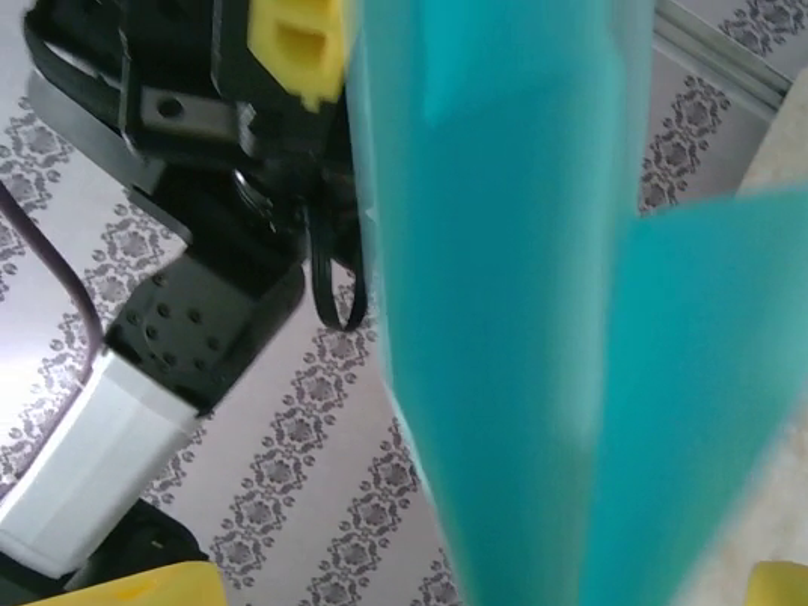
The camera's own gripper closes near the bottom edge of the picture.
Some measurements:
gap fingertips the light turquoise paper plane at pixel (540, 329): 4.7 centimeters
